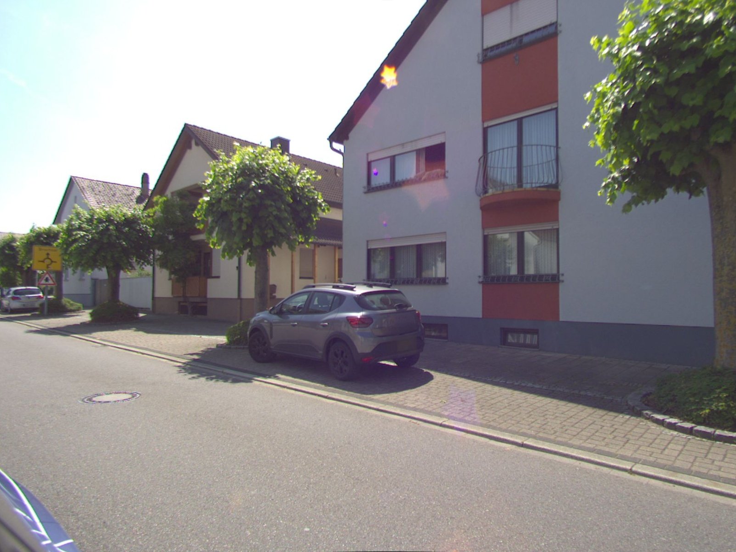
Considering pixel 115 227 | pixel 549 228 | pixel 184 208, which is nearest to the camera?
pixel 549 228

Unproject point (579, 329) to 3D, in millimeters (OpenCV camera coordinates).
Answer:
(4524, 1112, 9585)

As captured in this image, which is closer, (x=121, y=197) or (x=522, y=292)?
(x=522, y=292)

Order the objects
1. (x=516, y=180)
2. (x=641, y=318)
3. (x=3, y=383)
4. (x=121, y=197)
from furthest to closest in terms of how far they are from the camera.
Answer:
(x=121, y=197) > (x=516, y=180) > (x=641, y=318) > (x=3, y=383)

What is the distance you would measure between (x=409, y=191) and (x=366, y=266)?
2.62 m

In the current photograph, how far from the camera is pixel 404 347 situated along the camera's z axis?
7.71 m

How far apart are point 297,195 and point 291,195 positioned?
16 cm

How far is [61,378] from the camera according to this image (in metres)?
8.39

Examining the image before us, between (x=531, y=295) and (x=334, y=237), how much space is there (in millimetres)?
12035

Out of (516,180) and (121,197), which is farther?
(121,197)

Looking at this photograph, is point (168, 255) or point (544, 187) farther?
point (168, 255)

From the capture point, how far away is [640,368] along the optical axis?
8647mm

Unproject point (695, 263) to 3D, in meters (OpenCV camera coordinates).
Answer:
(6.07, -0.23, 8.22)

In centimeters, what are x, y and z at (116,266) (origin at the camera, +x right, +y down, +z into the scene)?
(-1063, -38, 2001)

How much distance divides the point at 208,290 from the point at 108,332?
13.8 feet

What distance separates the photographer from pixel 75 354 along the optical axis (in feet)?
40.0

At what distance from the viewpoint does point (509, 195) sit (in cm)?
1001

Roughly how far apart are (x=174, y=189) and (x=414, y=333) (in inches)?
787

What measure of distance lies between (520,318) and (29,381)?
31.6 ft

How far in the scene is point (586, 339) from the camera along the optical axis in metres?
9.49

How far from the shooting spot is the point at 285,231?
39.8 ft

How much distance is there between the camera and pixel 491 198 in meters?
10.4

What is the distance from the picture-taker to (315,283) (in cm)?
2162
